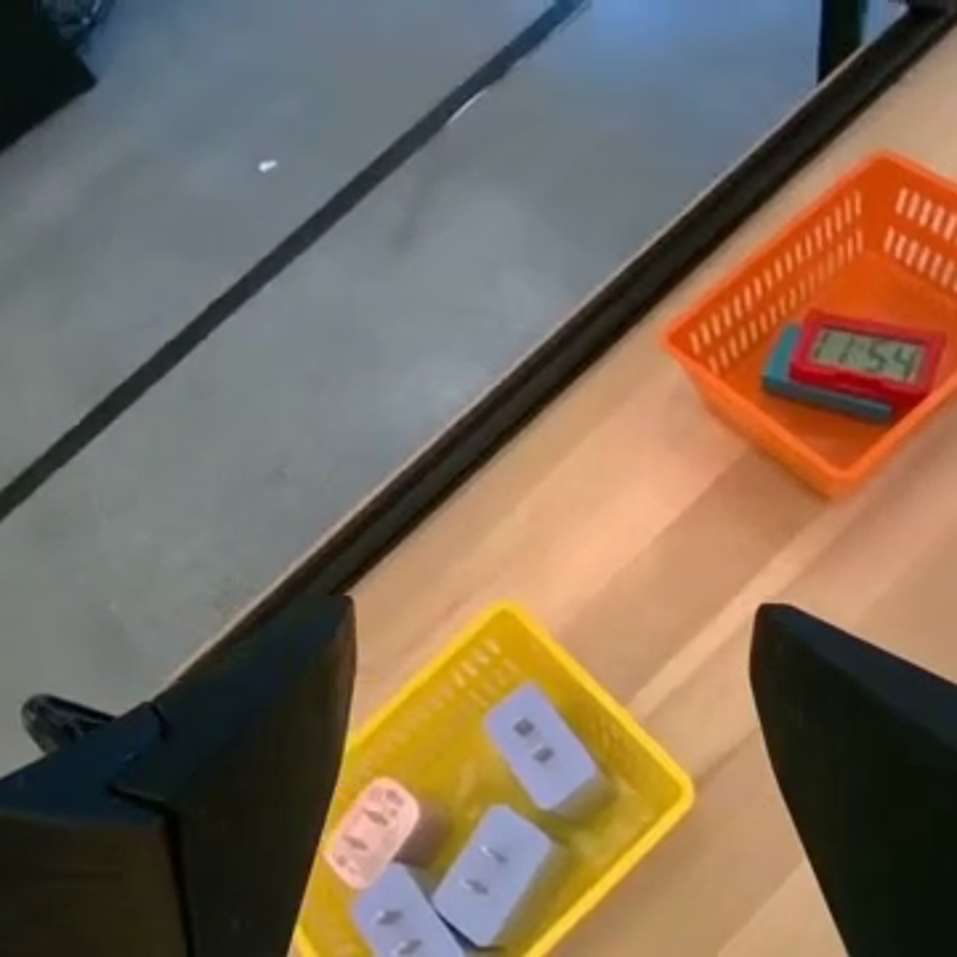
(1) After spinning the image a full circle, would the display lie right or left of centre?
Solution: Right
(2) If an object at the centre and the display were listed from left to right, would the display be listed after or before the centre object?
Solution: After
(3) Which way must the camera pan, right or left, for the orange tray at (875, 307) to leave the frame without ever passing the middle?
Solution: Left
